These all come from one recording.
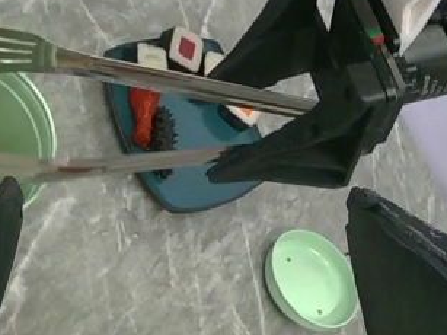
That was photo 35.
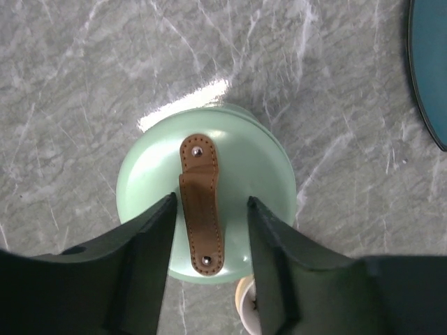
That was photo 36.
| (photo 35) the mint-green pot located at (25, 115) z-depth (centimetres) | 34.3 |
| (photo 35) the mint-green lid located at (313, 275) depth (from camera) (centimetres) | 63.6 |
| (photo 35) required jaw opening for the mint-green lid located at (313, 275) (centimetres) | 11.7 |
